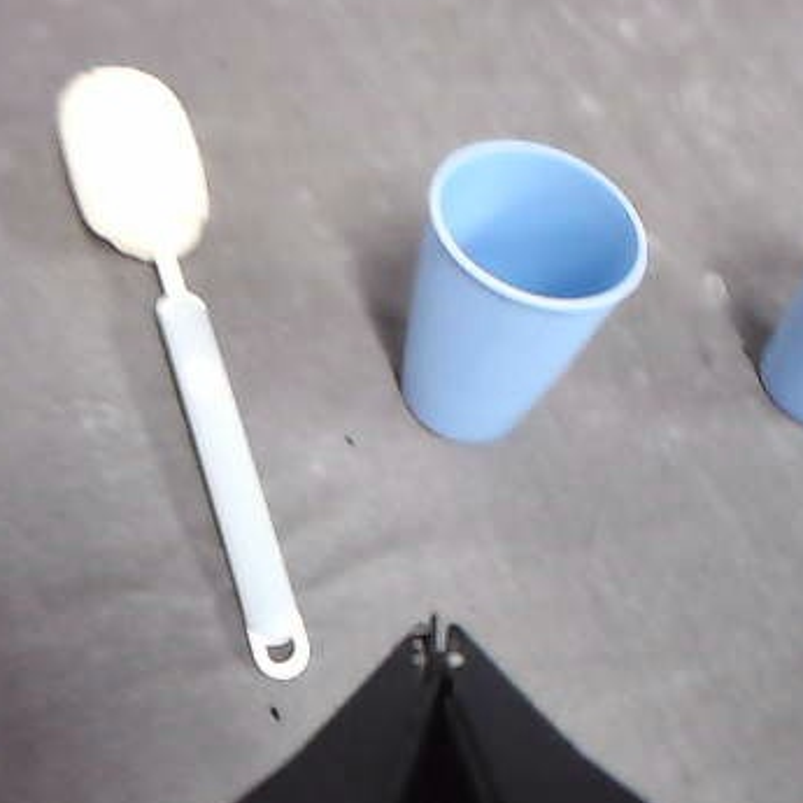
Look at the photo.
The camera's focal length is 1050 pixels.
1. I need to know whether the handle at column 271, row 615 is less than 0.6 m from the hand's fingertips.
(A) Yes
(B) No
A
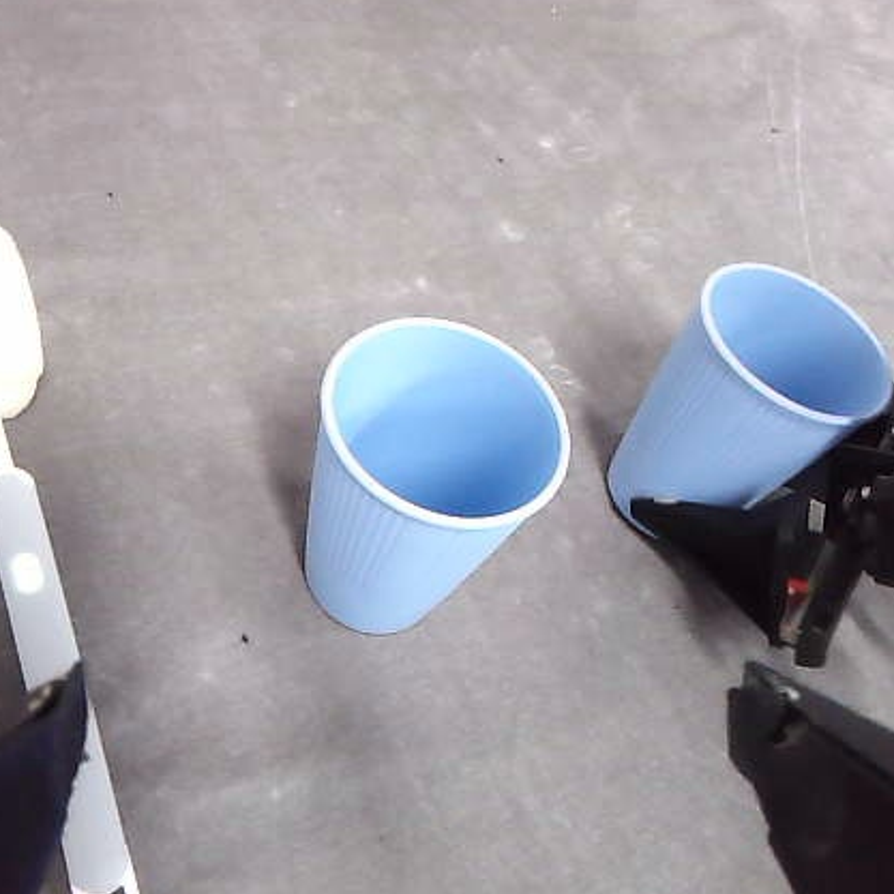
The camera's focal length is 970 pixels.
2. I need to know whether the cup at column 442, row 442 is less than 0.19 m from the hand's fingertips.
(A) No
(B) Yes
A
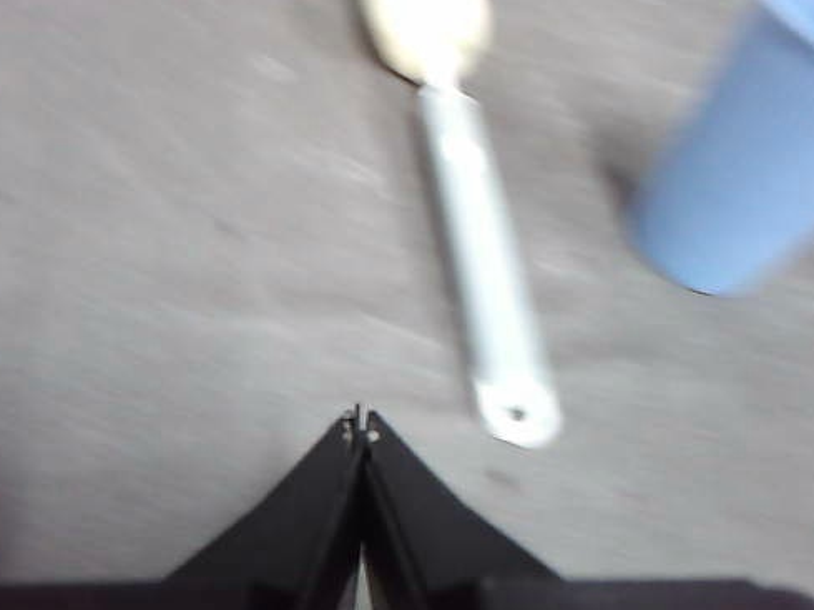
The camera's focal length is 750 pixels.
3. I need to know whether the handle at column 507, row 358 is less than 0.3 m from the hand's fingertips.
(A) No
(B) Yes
B
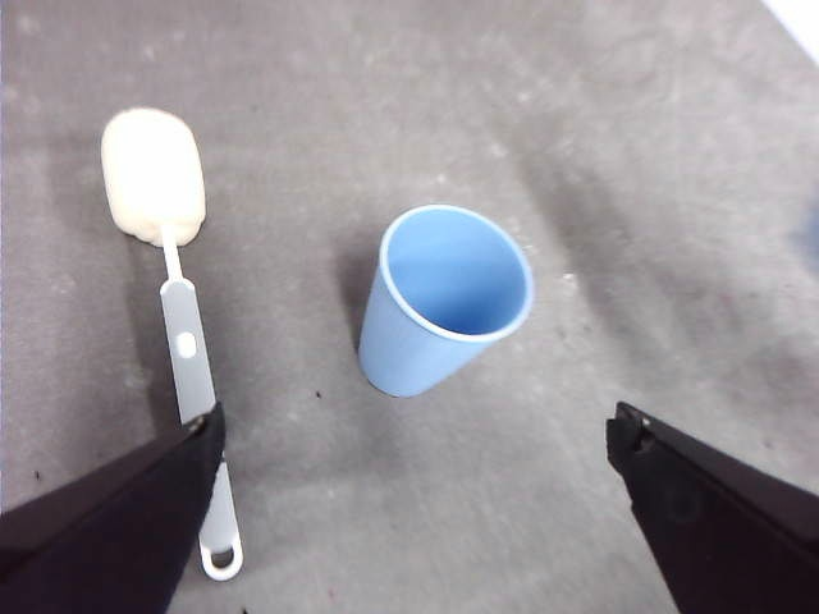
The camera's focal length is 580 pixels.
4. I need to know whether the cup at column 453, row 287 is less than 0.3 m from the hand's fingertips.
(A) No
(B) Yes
B
